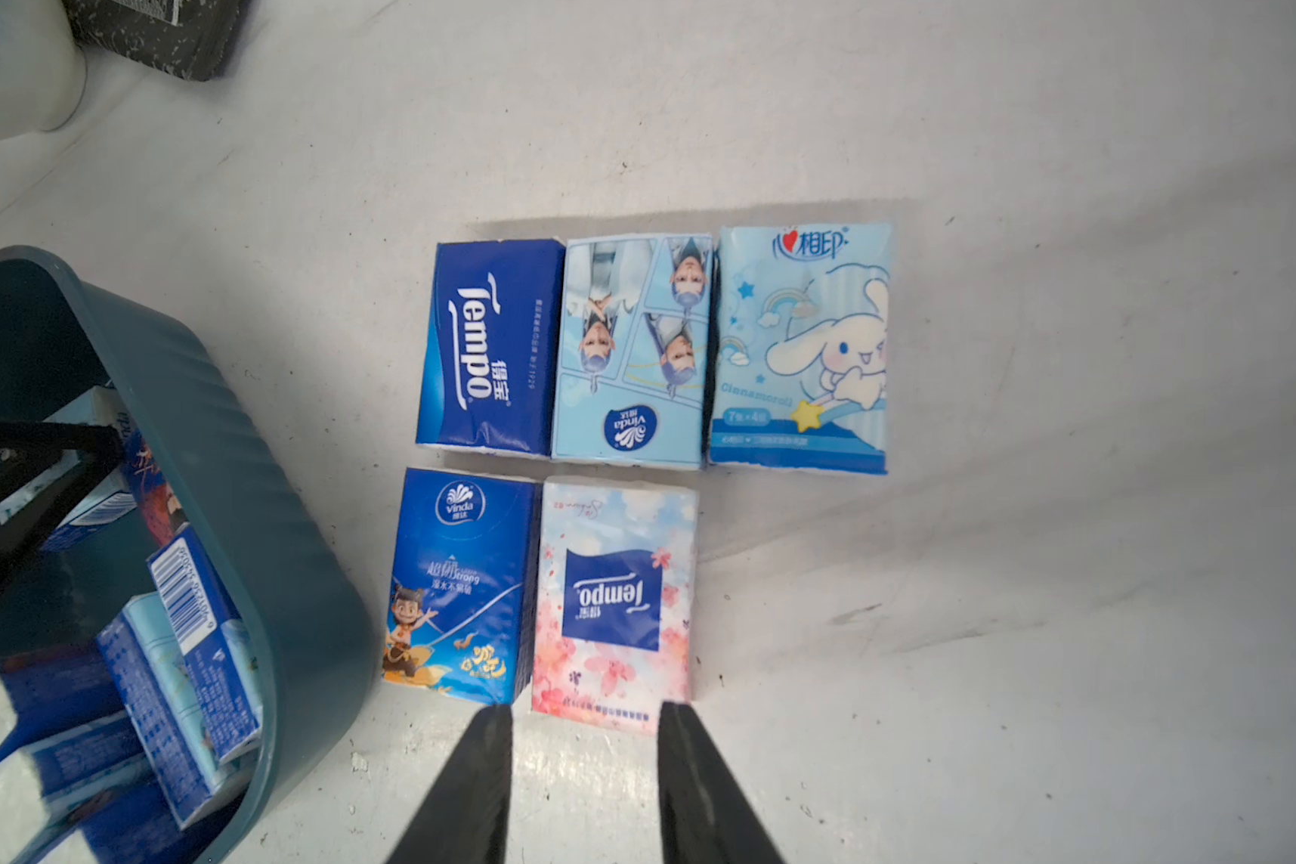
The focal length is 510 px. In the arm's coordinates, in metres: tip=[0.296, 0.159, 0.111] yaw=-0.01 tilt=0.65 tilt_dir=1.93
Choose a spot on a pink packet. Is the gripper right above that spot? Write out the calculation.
Pink packet: pixel (612, 596)
Spot straight below the gripper: (643, 644)
Gap right in the picture ≈ -0.010 m
Gap up in the picture ≈ 0.013 m
Picture right, in the arm's axes = (cos(yaw), sin(yaw)) = (cos(-0.01), sin(-0.01)) = (1.000, -0.010)
Picture up, in the arm's axes = (-sin(yaw), cos(yaw)) = (0.010, 1.000)
Move = gap right · picture right + gap up · picture up = -0.010 · (1.000, -0.010) + 0.013 · (0.010, 1.000) = (-0.010, 0.013) m
New position = tip + move = (0.296, 0.159) + (-0.010, 0.013) = (0.286, 0.172) m
Distance to move = √((-0.010)² + 0.013²) = 0.016 m
Lined up (within 0.02 m)? 0.016 < 0.02, so yes
